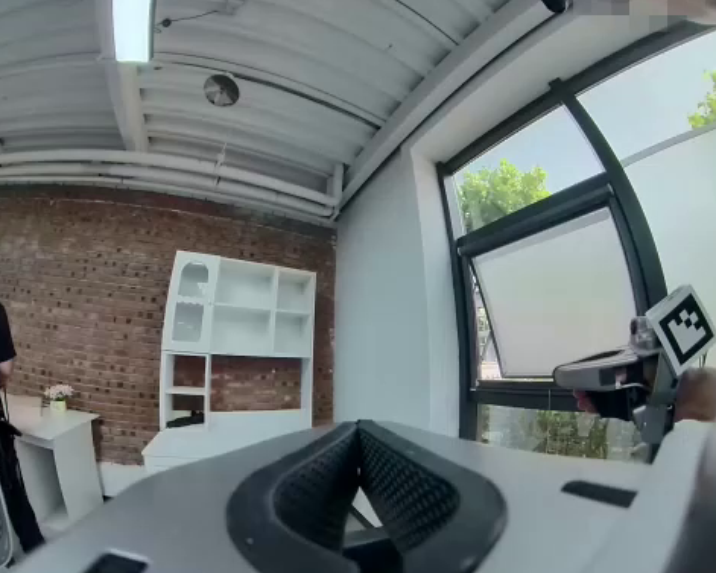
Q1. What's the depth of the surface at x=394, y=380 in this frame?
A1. 123cm

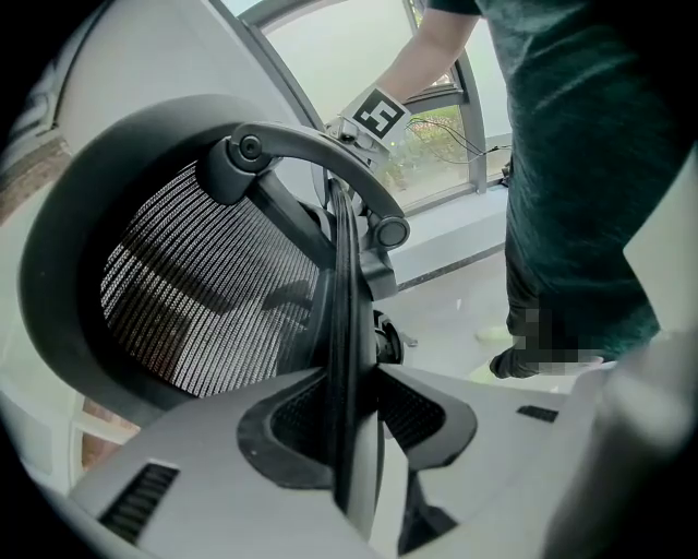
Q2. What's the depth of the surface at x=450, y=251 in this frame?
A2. 104cm

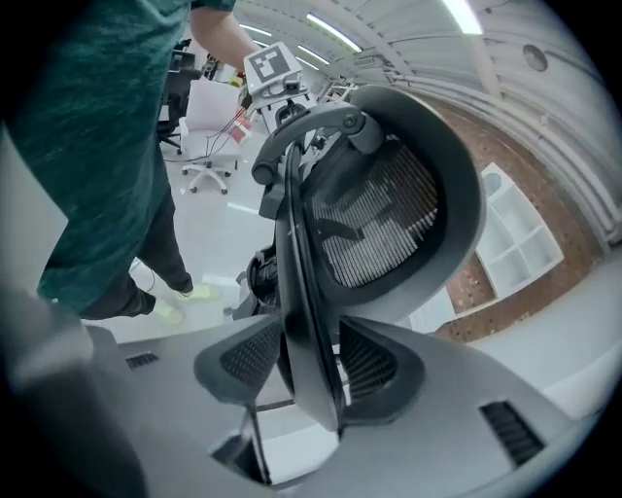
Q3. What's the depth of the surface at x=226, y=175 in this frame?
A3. 141cm

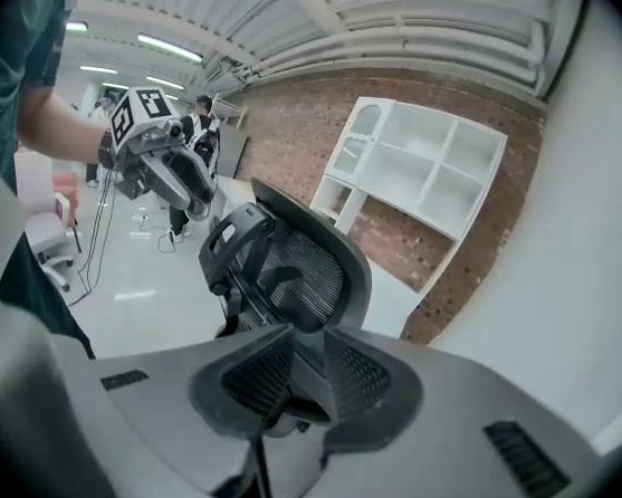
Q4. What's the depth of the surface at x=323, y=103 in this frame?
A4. 148cm

